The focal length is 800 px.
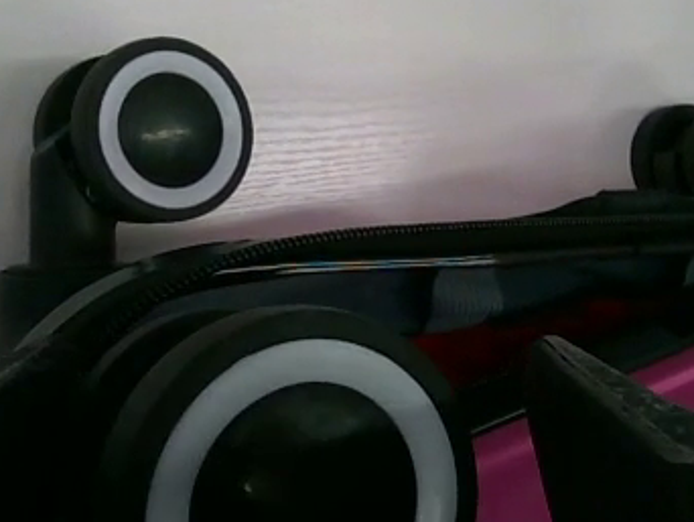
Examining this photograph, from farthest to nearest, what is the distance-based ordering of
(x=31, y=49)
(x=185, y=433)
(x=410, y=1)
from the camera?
(x=410, y=1)
(x=31, y=49)
(x=185, y=433)

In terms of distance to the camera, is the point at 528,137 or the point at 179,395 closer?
the point at 179,395

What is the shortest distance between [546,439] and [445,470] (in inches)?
0.80

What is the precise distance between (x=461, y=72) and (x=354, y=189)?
3.24 inches

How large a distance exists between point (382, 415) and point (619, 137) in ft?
1.11

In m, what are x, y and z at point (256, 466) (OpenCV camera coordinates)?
(-0.013, 0.030, 0.117)

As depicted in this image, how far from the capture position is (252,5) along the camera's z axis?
0.31 metres

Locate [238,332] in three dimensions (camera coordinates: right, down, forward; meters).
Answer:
(-0.016, 0.010, 0.117)

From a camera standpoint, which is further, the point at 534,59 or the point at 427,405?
the point at 534,59

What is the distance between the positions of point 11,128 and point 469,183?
19.9 centimetres

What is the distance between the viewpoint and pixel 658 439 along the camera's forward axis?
0.300ft

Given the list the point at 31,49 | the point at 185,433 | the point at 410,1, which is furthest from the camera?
the point at 410,1

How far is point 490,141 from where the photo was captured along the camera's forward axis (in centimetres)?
37.3

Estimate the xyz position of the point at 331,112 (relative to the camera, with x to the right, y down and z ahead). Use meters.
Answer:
(-0.006, -0.061, 0.326)

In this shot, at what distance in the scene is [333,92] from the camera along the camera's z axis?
32.7cm

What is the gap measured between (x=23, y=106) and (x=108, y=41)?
0.04 metres

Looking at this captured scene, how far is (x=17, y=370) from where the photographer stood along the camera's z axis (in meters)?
0.12

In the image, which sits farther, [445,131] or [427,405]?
[445,131]

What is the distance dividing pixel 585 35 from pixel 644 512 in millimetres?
355

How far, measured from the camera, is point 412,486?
0.12 m

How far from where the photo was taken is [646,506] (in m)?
0.09

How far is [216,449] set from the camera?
11.4 centimetres

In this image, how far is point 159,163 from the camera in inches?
8.85
